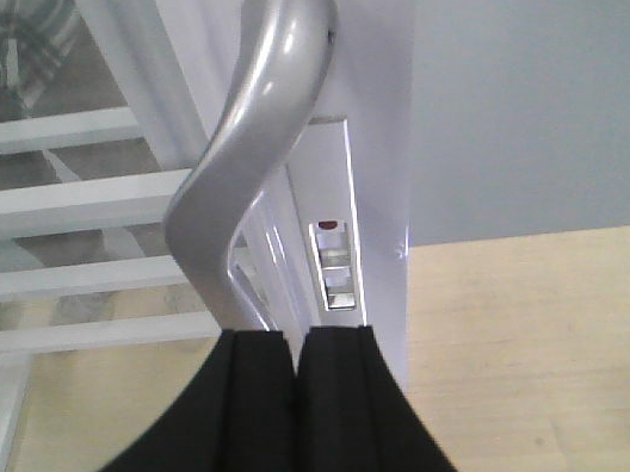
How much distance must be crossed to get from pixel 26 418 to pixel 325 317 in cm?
91.1

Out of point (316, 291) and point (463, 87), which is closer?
point (316, 291)

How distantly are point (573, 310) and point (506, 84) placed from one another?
52.3 centimetres

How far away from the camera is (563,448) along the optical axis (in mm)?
1065

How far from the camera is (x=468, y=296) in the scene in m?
1.263

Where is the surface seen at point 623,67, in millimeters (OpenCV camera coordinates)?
(685, -377, 1335)

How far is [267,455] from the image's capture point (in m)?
0.085

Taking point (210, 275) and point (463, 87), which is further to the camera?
point (463, 87)

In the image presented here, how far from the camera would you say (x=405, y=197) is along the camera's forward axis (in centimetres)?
30.6

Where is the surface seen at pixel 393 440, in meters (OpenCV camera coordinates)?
(0.011, 0.029, 0.085)

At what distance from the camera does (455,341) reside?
1212mm

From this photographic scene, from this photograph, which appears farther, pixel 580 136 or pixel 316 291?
pixel 580 136

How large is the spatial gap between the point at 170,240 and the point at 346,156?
9.1 cm

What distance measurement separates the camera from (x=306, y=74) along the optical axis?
0.203m

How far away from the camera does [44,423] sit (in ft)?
3.513

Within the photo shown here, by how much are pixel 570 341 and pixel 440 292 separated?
262 mm

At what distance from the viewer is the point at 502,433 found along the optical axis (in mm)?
1096

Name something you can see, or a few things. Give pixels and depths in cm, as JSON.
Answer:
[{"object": "long pale curved handle", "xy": [240, 162], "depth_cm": 20.5}]
